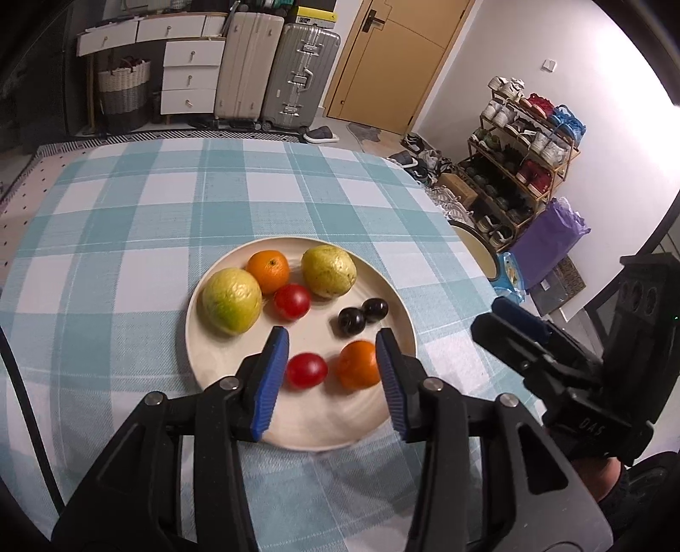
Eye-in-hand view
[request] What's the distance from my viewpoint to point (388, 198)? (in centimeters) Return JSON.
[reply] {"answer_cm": 43.6}
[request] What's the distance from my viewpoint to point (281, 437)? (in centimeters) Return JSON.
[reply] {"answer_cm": 15.1}
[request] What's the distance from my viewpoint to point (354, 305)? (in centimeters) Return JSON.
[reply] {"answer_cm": 26.0}
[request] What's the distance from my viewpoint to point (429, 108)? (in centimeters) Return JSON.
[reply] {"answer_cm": 208.5}
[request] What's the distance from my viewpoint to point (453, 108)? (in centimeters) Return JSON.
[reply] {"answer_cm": 184.3}
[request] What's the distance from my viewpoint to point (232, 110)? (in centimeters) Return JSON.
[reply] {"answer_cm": 129.2}
